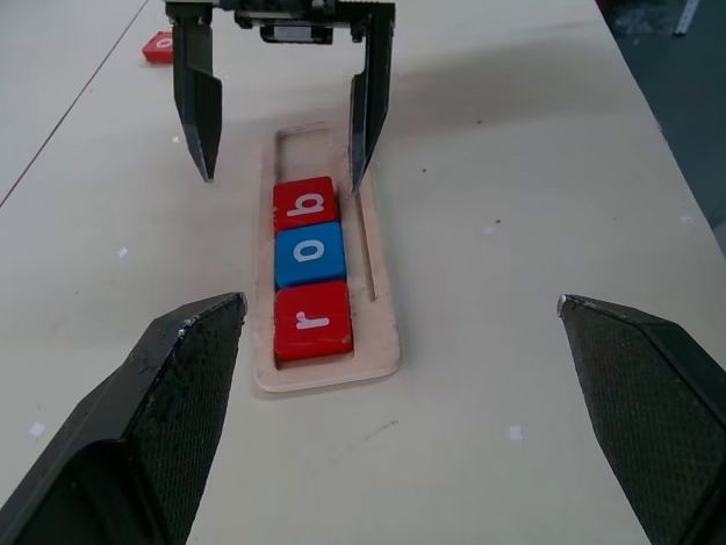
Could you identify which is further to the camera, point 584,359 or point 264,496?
point 264,496

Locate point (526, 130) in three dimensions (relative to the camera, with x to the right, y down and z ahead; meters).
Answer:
(0.087, -0.076, 0.244)

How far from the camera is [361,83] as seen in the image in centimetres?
19.9

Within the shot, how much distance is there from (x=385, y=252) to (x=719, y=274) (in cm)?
13.6

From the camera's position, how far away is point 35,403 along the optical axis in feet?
0.581

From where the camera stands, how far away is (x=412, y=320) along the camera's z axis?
0.182 metres

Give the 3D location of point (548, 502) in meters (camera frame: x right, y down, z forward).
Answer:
(0.057, 0.071, 0.138)

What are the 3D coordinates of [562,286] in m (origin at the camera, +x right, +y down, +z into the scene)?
(0.081, 0.006, 0.184)

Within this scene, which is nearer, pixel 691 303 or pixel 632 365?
pixel 632 365

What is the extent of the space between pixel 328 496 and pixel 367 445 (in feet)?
0.067

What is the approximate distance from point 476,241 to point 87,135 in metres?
0.252

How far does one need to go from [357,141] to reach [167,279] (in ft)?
0.350

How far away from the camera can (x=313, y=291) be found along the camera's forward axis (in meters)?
0.188

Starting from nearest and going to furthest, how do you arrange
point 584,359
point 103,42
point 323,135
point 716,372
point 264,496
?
point 716,372 < point 584,359 < point 264,496 < point 323,135 < point 103,42

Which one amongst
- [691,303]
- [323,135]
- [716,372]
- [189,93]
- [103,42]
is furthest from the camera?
[103,42]

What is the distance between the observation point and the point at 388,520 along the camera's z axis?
0.140 m

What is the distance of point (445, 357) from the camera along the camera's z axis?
0.171m

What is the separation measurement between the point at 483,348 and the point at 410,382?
31 mm

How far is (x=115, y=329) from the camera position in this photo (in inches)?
7.65

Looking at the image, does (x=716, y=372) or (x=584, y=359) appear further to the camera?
(x=584, y=359)

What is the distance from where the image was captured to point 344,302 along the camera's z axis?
18.2cm

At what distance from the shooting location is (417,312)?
0.184 meters

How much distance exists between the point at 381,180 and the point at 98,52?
28.1 centimetres
